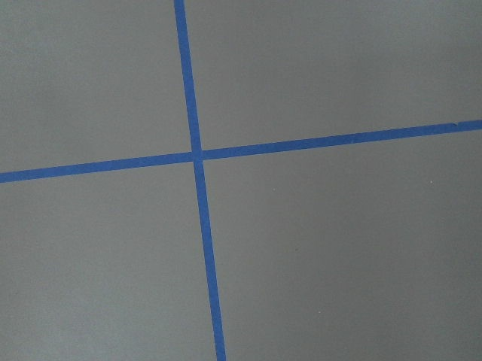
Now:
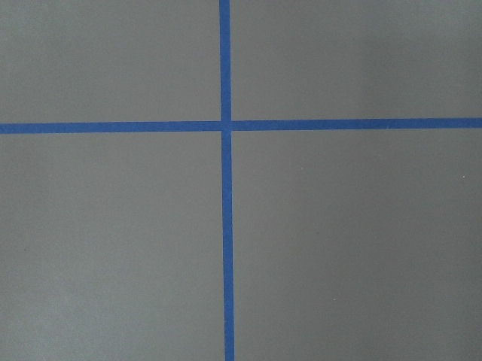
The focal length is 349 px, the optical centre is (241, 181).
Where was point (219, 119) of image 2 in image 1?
[190, 150]
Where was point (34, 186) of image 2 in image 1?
[18, 231]
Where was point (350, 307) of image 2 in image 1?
[335, 318]
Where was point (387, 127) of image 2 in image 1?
[352, 142]
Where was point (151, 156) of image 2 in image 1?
[128, 191]
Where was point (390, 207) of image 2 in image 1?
[363, 219]
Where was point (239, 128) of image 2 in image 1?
[209, 157]
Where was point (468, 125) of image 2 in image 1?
[429, 132]
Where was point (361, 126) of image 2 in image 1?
[326, 144]
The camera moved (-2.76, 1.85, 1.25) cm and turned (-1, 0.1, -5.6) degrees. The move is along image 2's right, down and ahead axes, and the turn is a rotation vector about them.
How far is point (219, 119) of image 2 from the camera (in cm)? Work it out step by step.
Same point in image 1: (190, 150)
Lens distortion: small
With the camera's turn undone = (190, 150) rotated by (1, -0.1, 5.6) degrees = (193, 139)
Shift in x = 193 - 219 = -26 px
Pixels from centre = 193 - 241 = -48 px
Depth = (focal length × move right - pixels from centre × move ahead) / shift = (349 × (-2.76) - (-48) × 1.25) / (-26) = (-963.24 - (-60)) / (-26) = -903.24 / (-26) = 34.7 cm
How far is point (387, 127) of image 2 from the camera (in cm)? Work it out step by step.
Same point in image 1: (352, 142)
Lens distortion: small
With the camera's turn undone = (352, 142) rotated by (1, -0.1, 5.6) degrees = (355, 147)
Shift in x = 355 - 387 = -32 px
Pixels from centre = 355 - 241 = 114 px
Depth = (focal length × move right - pixels from centre × move ahead) / shift = (349 × (-2.76) - 114 × 1.25) / (-32) = (-963.24 - 142.5) / (-32) = -1105.74 / (-32) = 34.6 cm
